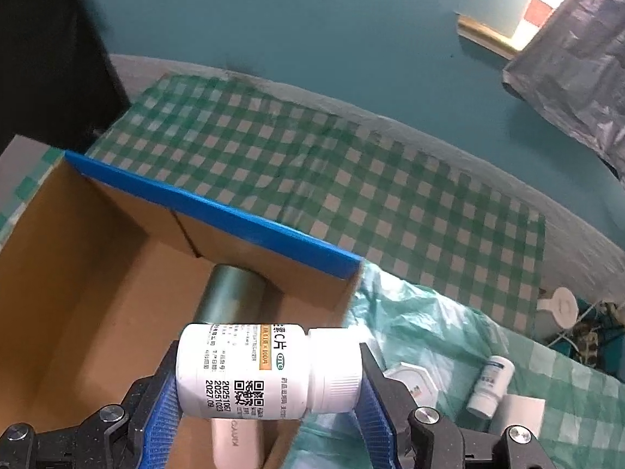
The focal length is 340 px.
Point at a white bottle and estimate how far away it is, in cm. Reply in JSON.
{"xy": [235, 371], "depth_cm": 9.3}
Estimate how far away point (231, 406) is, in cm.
9.4
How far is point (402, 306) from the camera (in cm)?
26.4
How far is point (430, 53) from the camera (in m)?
0.49
